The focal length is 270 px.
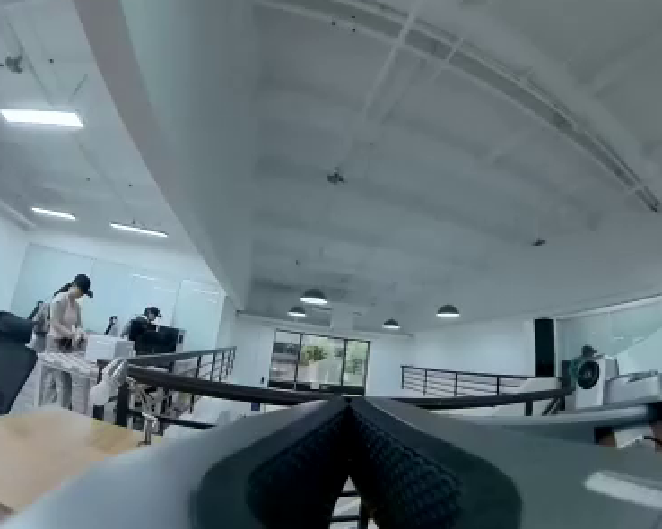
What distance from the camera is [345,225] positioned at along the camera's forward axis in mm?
5151

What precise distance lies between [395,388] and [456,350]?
1804 mm

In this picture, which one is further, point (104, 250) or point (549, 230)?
point (104, 250)

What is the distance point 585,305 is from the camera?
3.677 meters

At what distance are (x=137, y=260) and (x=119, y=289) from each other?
707 mm

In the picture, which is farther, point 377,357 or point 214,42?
point 377,357

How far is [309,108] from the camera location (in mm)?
2667

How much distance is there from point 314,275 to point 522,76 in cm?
593.6

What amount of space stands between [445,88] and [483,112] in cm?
49.8

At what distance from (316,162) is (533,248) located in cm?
466.2

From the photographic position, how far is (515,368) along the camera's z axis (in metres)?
4.853

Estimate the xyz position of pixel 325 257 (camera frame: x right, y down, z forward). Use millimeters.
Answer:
(-133, -177, 6561)

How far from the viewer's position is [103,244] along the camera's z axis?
4.991 meters

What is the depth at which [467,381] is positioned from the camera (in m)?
5.707

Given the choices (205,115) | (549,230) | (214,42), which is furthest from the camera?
(549,230)

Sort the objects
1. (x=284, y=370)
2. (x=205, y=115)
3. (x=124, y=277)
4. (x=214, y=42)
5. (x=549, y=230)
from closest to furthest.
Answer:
(x=214, y=42) → (x=205, y=115) → (x=549, y=230) → (x=124, y=277) → (x=284, y=370)

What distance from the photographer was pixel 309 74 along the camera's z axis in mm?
2256

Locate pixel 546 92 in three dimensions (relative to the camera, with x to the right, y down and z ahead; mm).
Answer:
(1780, -1464, 1659)

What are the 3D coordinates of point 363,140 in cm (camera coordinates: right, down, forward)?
(37.0, -146.7, 302.8)

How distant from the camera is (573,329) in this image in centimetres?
449.3

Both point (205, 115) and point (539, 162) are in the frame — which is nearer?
point (205, 115)

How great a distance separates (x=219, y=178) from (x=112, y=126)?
224.0 cm

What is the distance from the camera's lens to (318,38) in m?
1.888
